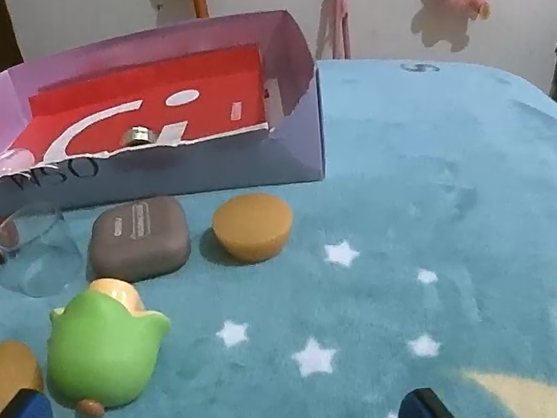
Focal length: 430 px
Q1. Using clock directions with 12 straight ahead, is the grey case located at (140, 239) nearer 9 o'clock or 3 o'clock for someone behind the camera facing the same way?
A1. 9 o'clock

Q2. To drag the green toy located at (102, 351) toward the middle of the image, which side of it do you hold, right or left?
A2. right

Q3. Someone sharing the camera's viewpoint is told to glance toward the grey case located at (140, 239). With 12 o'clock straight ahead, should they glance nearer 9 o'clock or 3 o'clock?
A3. 9 o'clock

